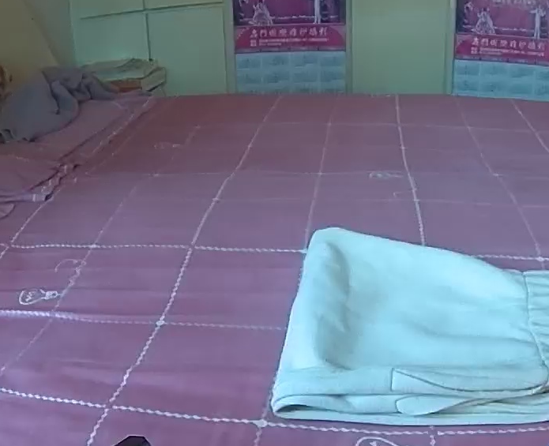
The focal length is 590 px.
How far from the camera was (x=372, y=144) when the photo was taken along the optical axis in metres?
1.247

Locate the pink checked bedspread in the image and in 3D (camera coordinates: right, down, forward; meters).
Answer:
[193,230], at (-0.124, 0.010, 0.916)

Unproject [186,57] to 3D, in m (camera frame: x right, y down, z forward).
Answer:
(-0.332, -0.617, 2.142)

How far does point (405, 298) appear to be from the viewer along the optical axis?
70.3 centimetres

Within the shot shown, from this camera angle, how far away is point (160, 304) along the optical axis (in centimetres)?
76.3

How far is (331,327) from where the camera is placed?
0.667 meters

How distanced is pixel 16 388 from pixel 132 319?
177 mm

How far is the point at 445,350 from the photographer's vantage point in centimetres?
62.5

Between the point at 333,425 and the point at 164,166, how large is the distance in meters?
0.781

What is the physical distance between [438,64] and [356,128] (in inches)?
34.96

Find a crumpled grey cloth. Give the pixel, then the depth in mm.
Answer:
(51, 103), 1418 mm

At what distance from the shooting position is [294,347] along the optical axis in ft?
2.071

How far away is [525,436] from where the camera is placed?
0.509 m

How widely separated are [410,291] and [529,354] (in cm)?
17.3

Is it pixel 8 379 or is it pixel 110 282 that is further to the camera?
pixel 110 282

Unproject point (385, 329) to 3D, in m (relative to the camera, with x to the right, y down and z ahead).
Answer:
(0.126, 0.121, 0.662)

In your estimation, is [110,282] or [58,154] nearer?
[110,282]

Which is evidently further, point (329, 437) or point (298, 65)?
point (298, 65)

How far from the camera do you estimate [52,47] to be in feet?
6.436
